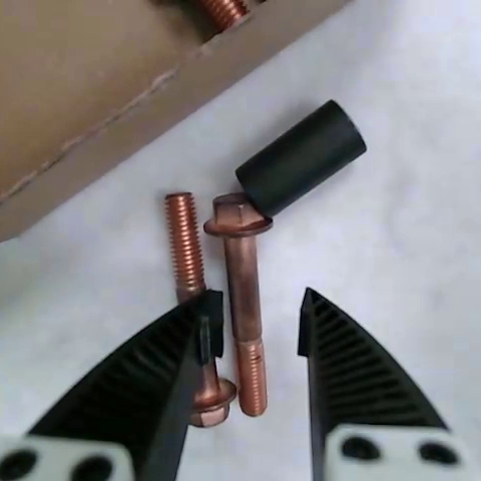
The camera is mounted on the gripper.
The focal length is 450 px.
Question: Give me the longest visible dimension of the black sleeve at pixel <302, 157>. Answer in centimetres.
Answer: 3.6

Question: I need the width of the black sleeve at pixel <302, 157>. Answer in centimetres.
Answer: 1.8

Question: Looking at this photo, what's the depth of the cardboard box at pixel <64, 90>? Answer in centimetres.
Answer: 14.8

